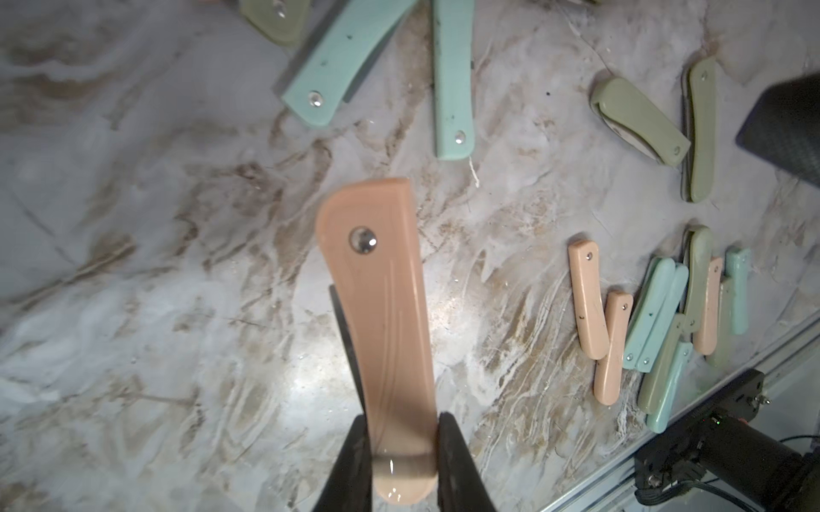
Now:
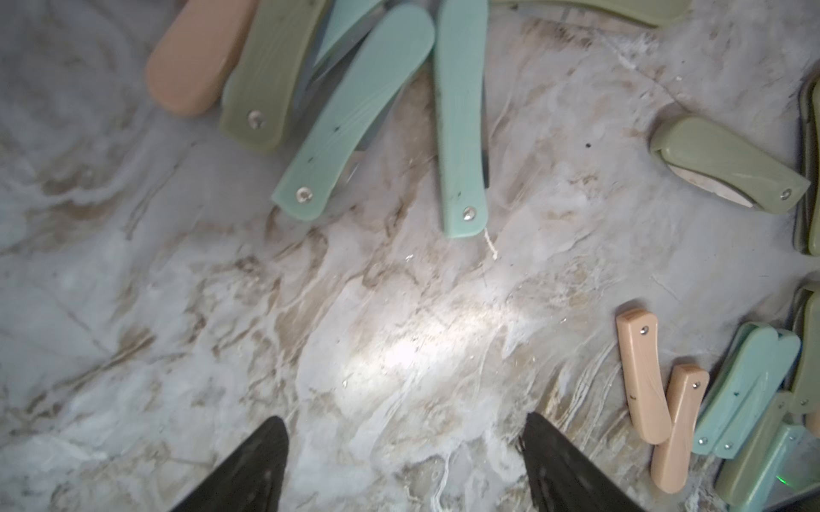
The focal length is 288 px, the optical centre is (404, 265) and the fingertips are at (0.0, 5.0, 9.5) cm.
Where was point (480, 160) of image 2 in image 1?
[470, 90]
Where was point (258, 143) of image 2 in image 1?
[277, 33]
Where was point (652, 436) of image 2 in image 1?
[596, 352]
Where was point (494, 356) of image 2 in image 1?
[475, 279]
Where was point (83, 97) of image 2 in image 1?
out of view
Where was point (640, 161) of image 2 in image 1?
[583, 113]
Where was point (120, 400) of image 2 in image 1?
[84, 323]
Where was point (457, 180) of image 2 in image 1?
[451, 104]
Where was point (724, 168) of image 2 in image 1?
[640, 124]
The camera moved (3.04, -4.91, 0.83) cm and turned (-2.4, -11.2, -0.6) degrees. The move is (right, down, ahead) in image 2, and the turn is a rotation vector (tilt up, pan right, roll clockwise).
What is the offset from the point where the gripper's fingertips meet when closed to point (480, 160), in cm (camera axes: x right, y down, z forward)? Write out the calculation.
Match in image 1: (470, 90)
Lens distortion: small
With the camera's turn undone = (470, 90) rotated by (2.4, 11.2, 0.6) degrees = (538, 61)
Disparity in y = 61 - 160 = -99 px
Pixels from centre = 61 - 265 = -204 px
Depth = (focal length * move down - pixels from centre * move ahead) / disparity = (288 * (-4.91) - (-204) * 0.83) / (-99) = (-1414.08 - (-169.32)) / (-99) = -1244.76 / (-99) = 12.6 cm
Right of the camera: about 3.3 cm
Down from the camera: about -4.3 cm
Offset = (right, down, depth) - fingertips = (3.3, -4.3, 12.6) - (0.0, 5.0, 9.5) = (3.3, -9.3, 3.1) cm
If I closed now, would that point be between the fingertips? no
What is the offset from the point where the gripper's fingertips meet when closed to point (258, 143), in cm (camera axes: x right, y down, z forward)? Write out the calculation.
Match in image 1: (277, 33)
Lens distortion: small
With the camera's turn undone = (277, 33) rotated by (2.4, 11.2, 0.6) degrees = (339, 27)
Disparity in y = 27 - 143 = -116 px
Pixels from centre = 27 - 265 = -238 px
Depth = (focal length * move down - pixels from centre * move ahead) / disparity = (288 * (-4.91) - (-238) * 0.83) / (-116) = (-1414.08 - (-197.54)) / (-116) = -1216.54 / (-116) = 10.5 cm
Right of the camera: about -5.4 cm
Down from the camera: about -4.1 cm
Offset = (right, down, depth) - fingertips = (-5.4, -4.1, 10.5) - (0.0, 5.0, 9.5) = (-5.4, -9.1, 1.0) cm
If I closed now, would that point be between the fingertips? no
